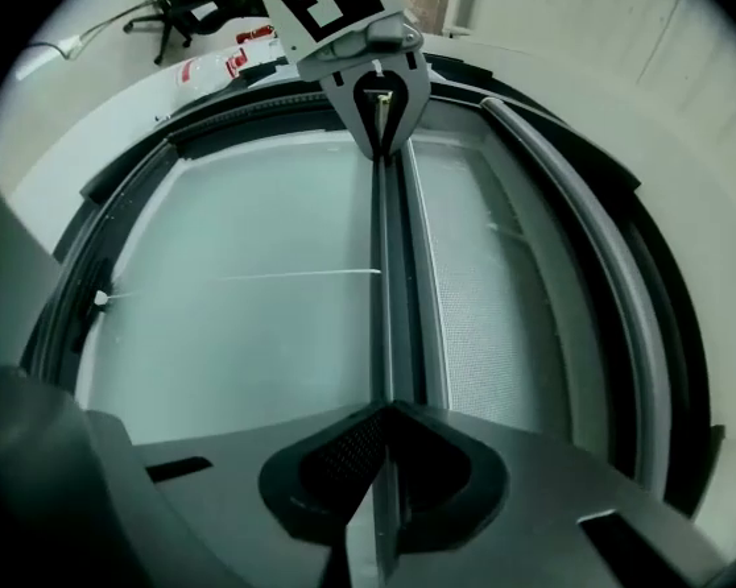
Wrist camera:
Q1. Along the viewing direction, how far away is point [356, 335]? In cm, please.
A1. Around 18.2 cm.

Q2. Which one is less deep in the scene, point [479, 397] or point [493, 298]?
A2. Point [479, 397].

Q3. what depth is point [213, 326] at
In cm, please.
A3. Around 18.5 cm.

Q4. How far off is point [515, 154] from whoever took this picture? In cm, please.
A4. Around 22.3 cm.

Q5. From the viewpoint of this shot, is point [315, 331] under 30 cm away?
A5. Yep.

